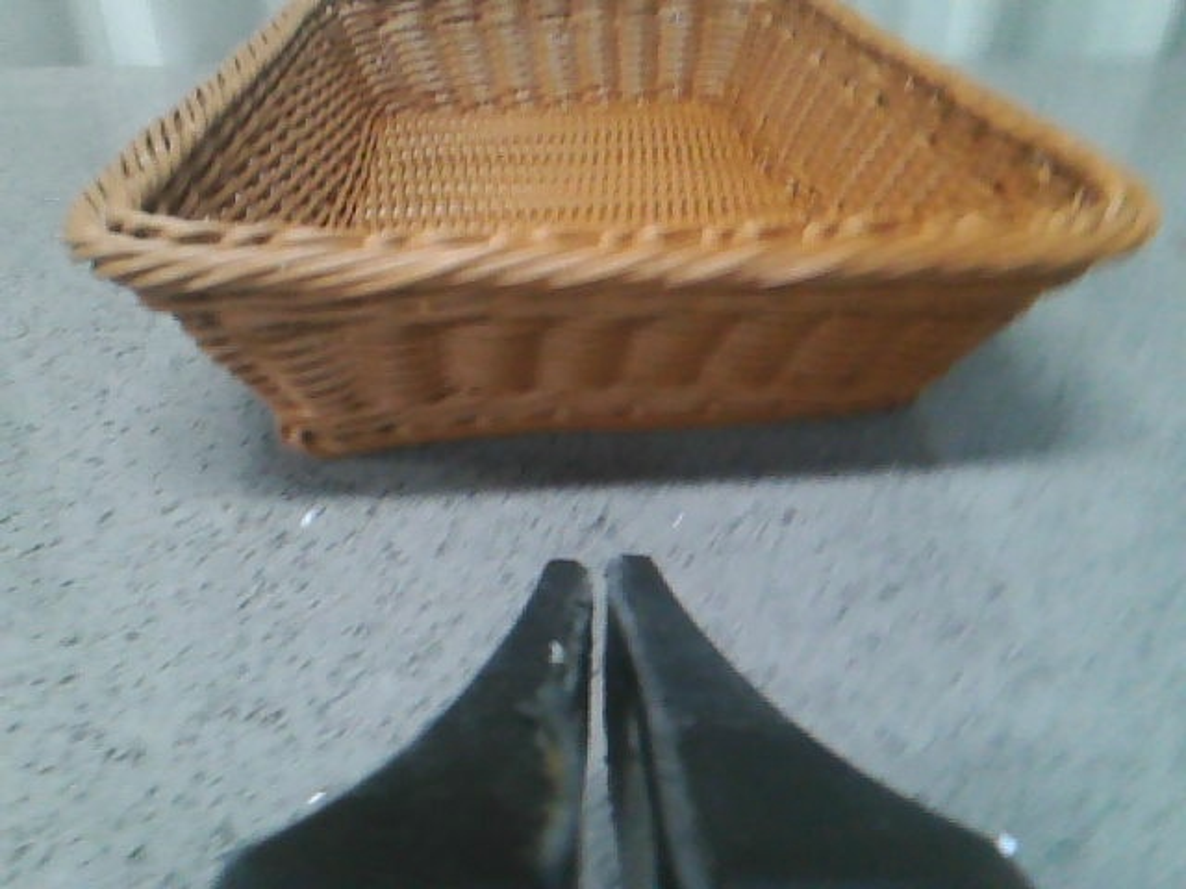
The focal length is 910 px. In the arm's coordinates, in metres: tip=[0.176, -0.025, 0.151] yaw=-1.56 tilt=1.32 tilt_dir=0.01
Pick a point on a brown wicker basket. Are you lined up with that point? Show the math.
Brown wicker basket: at (614, 332)
Spot straight below the gripper: (572, 875)
Gap right in the picture ~ 0.005 m
Gap up in the picture ~ 0.100 m
Picture right, in the arm's axes = (cos(yaw), sin(yaw)) = (cos(-1.56), sin(-1.56)) = (0.011, -1.000)
Picture up, in the arm's axes = (-sin(yaw), cos(yaw)) = (1.000, 0.011)
Move = gap right * picture right + gap up * picture up = 0.005 * (0.011, -1.000) + 0.100 * (1.000, 0.011) = (0.100, -0.004) m
Target = tip + move = (0.176, -0.025) + (0.100, -0.004) = (0.276, -0.029) m
Distance to move = sqrt(0.100**2 + (-0.004)**2) = 0.100 m
Lined up (within 0.02 m)? 0.100 >= 0.02, so no
